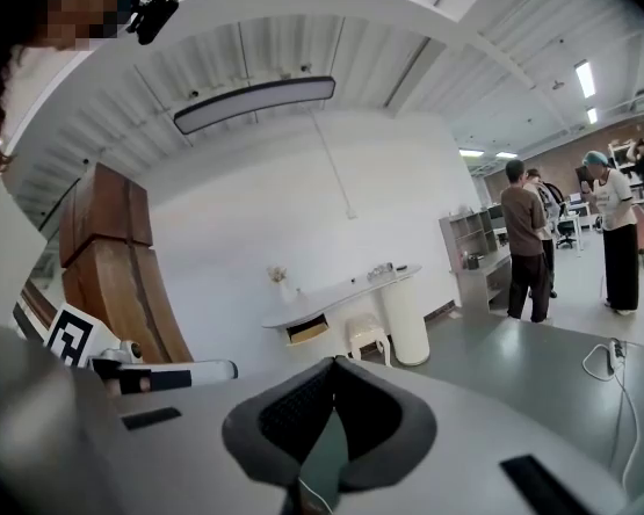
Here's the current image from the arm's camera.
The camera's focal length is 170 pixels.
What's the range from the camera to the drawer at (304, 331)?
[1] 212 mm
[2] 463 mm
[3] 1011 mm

[3]

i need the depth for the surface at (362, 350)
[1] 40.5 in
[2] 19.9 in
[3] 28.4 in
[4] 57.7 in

[4]

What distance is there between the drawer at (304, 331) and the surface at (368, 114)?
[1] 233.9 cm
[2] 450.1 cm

[1]

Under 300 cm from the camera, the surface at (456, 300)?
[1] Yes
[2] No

[1]

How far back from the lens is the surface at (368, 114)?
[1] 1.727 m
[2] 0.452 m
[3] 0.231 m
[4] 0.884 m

[1]

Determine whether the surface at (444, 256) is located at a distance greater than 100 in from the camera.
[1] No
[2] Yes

[1]

